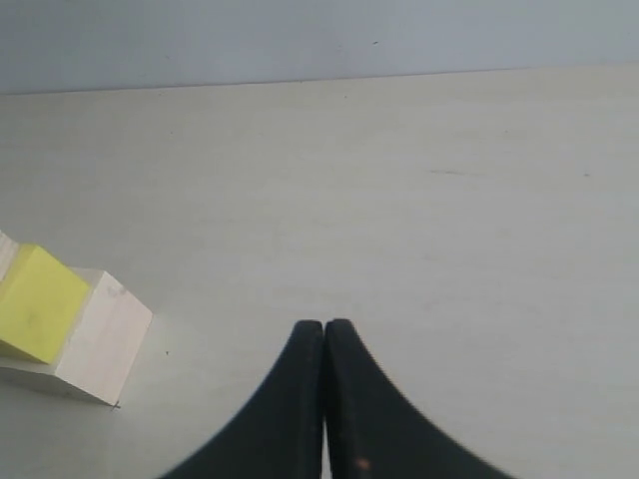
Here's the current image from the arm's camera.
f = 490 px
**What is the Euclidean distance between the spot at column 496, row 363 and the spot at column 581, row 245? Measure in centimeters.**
About 12.4 centimeters apart.

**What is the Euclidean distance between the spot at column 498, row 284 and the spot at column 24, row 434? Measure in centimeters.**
About 40.0 centimeters apart.

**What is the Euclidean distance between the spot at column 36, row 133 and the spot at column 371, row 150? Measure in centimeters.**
About 43.7 centimeters apart.

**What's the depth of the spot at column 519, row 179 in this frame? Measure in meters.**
Roughly 0.447 meters.

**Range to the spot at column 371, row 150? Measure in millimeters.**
The camera is 504 millimeters from the spot at column 371, row 150.

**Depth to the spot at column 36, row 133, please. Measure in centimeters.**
About 63.5 centimeters.

